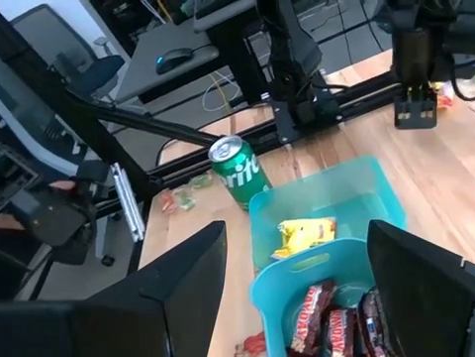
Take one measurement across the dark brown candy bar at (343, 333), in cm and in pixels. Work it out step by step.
Physical size ≈ 2.5 cm
Opposite edges: (329, 333), (353, 333)
Size in pixels = 353 - 329 = 24 px
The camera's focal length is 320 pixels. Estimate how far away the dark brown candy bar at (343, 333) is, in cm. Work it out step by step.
Depth = focal length * physical size / size in pixels = 320 * 2.5 / 24 = 33.3 cm
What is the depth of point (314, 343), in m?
0.341
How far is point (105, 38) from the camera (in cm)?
305.6
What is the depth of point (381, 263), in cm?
9.4
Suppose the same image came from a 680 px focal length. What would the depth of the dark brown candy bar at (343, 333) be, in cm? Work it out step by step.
Depth = focal length * physical size / size in pixels = 680 * 2.5 / 24 = 70.8 cm
